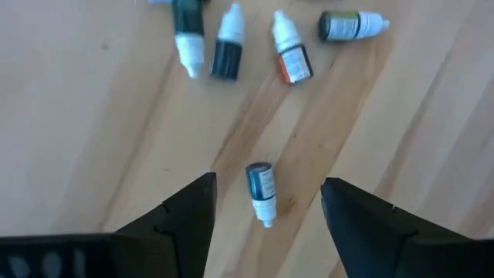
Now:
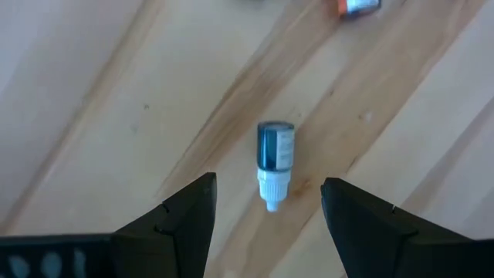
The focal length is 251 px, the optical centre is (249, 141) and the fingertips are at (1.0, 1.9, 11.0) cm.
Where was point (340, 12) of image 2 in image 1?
[287, 82]
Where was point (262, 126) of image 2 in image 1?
[248, 169]
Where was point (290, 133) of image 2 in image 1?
[269, 171]
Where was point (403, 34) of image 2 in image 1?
[336, 86]
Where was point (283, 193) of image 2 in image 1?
[274, 213]
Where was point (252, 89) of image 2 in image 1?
[238, 143]
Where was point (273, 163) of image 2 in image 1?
[261, 194]
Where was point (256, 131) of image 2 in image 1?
[245, 173]
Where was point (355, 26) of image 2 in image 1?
[301, 87]
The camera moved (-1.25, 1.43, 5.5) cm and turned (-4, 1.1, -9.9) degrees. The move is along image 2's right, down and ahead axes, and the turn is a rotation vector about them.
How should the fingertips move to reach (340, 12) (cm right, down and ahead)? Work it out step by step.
In image 1: (287, 82)
Lens distortion: small
Without the rotation = (287, 82) rotated by (4, -1.1, 9.9) degrees = (294, 71)
Disparity in y = 71 − 12 = 59 px
Pixels from centre = 71 − 141 = -70 px
Depth = (focal length × move down − pixels from centre × move ahead) / disparity = (251 × 1.43 − (-70) × 5.5) / 59 = (358.93 − (-385)) / 59 = 743.93 / 59 = 12.6 cm
Right of the camera = (x − centre x) × depth / focal length = (340 − 249) × 12.6 / 251 = 4.6 cm
Down from the camera = (y − centre y) × depth / focal length = (12 − 141) × 12.6 / 251 = -6.5 cm
Offset = (right, down, depth) − fingertips = (4.6, -6.5, 12.6) − (1.0, 1.9, 11.0) = (3.6, -8.4, 1.6) cm
Between the fingers? no
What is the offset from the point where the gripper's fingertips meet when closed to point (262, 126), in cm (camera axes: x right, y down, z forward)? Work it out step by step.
In image 1: (248, 169)
Lens distortion: small
Without the rotation = (248, 169) rotated by (4, -1.1, 9.9) degrees = (240, 150)
Disparity in y = 150 − 126 = 24 px
Pixels from centre = 150 − 141 = 9 px
Depth = (focal length × move down − pixels from centre × move ahead) / disparity = (251 × 1.43 − 9 × 5.5) / 24 = (358.93 − 49.5) / 24 = 309.43 / 24 = 12.9 cm
Right of the camera = (x − centre x) × depth / focal length = (262 − 249) × 12.9 / 251 = 0.7 cm
Down from the camera = (y − centre y) × depth / focal length = (126 − 141) × 12.9 / 251 = -0.8 cm
Offset = (right, down, depth) − fingertips = (0.7, -0.8, 12.9) − (1.0, 1.9, 11.0) = (-0.3, -2.7, 1.9) cm
Between the fingers? no
